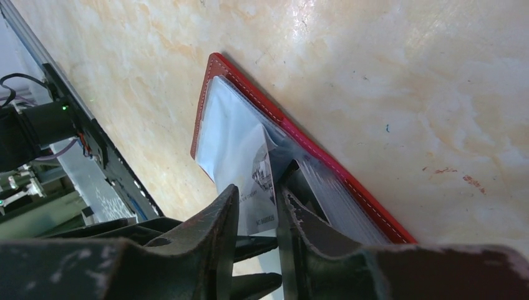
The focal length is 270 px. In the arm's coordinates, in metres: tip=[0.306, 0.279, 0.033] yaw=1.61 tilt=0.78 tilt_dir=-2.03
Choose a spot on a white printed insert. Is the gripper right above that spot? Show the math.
White printed insert: at (260, 181)
Spot straight below the gripper: (257, 189)
Error right in the picture ≈ 0.002 m
Error up in the picture ≈ 0.007 m
Picture right, in the arm's axes = (cos(yaw), sin(yaw)) = (cos(1.61), sin(1.61)) = (-0.039, 0.999)
Picture up, in the arm's axes = (-sin(yaw), cos(yaw)) = (-0.999, -0.039)
Move = error right · picture right + error up · picture up = 0.002 · (-0.039, 0.999) + 0.007 · (-0.999, -0.039) = (-0.007, 0.002) m
Target = tip + move = (0.306, 0.279) + (-0.007, 0.002) = (0.299, 0.281) m
Length of the move = √((-0.007)² + 0.002²) = 0.007 m
Lined up (within 0.02 m)? 0.007 < 0.02, so yes
